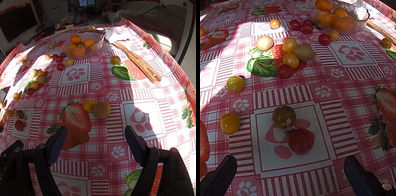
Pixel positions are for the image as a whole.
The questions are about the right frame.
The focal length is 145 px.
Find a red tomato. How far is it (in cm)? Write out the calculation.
Pixel: (301, 140)
Endpoints: (287, 139), (314, 142)
Size in pixels = sqrt((314 - 287)**2 + (142 - 139)**2) = 27 px
True size ~ 2.3 cm
Distance from the camera = focal length * true size / size in pixels = 145 * 2.3 / 27 = 12.4 cm
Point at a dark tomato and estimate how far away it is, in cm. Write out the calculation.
Pixel: (284, 117)
Endpoints: (280, 105), (287, 127)
Size in pixels = sqrt((287 - 280)**2 + (127 - 105)**2) = 23 px
True size ~ 2.2 cm
Distance from the camera = focal length * true size / size in pixels = 145 * 2.2 / 23 = 13.9 cm
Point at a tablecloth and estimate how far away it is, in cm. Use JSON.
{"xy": [349, 99], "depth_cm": 15.9}
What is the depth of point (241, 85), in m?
0.161
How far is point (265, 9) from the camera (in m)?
0.321
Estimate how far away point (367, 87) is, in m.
0.169
